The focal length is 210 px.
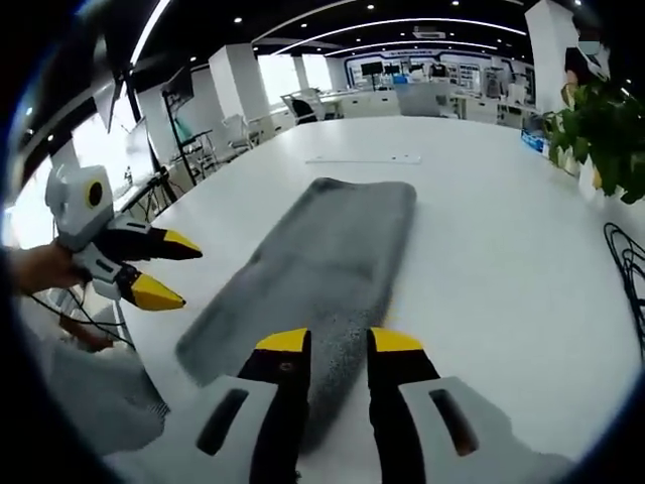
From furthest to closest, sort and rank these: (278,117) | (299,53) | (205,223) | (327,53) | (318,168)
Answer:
(327,53) → (299,53) → (278,117) → (318,168) → (205,223)

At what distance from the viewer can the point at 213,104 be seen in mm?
3566

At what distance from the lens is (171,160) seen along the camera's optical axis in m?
2.00

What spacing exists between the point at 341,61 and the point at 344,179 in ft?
25.71

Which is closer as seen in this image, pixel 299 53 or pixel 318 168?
pixel 318 168

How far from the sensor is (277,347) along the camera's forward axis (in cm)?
8.2

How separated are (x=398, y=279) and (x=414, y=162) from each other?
310 mm

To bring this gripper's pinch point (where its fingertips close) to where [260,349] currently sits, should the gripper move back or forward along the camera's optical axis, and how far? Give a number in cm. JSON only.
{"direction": "back", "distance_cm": 4.9}

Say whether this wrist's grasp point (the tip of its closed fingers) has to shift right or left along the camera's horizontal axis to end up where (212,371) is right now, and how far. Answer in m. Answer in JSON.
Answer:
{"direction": "left", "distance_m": 0.125}

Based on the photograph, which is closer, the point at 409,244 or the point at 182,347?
the point at 182,347

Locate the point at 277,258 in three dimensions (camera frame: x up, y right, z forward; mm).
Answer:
(-29, -69, 257)

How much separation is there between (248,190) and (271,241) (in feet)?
0.86

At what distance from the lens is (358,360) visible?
0.483 feet

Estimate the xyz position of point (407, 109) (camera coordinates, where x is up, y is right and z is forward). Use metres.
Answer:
(1.345, 0.791, 1.890)

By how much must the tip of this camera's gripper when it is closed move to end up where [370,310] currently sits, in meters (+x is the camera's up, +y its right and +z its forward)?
(-0.010, 0.021, 0.048)

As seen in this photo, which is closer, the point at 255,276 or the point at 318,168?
the point at 255,276

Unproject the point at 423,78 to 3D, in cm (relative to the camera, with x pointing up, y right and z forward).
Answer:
(233.3, 133.8, 231.1)

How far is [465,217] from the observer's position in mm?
261

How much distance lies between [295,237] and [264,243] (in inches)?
1.74

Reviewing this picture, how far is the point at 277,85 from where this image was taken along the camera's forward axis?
14.244ft

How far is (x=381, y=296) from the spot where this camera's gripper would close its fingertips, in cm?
6.6

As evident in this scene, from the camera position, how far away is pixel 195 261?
1.007 ft

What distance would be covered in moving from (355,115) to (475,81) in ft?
7.18

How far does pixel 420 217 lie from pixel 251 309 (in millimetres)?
244

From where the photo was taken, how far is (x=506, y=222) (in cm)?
23.4

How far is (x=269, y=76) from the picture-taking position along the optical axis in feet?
13.39

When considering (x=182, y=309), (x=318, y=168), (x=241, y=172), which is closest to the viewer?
(x=182, y=309)
